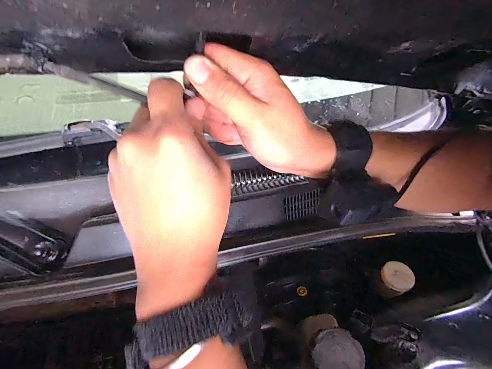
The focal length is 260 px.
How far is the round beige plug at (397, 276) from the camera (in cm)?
41.8
